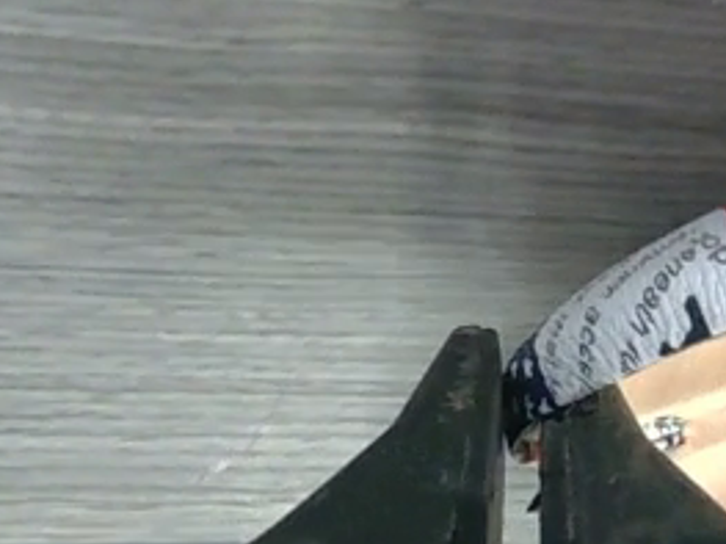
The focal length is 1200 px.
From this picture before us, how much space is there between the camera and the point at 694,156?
162 millimetres

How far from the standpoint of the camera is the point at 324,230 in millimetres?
163

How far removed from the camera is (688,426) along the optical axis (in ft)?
0.523

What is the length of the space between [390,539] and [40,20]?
0.087m

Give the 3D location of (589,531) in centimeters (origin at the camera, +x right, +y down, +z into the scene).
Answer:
(1.7, 1.9, 8.5)

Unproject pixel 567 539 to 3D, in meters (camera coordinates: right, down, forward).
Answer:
(0.015, 0.019, 0.085)

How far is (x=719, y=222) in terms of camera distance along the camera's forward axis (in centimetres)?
12.3

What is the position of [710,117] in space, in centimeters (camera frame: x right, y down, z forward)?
(4.8, -2.1, 15.8)

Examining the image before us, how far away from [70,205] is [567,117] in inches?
2.57

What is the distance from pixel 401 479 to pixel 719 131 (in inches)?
3.34

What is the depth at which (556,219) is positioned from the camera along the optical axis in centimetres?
16.6

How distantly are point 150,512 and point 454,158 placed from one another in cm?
7.2

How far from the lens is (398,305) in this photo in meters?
0.171

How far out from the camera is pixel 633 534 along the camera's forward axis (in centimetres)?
8.4

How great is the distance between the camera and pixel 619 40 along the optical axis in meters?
0.152

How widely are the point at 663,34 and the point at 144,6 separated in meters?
0.065

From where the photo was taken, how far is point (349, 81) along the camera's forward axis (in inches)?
6.00

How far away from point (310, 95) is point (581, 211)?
4.1cm
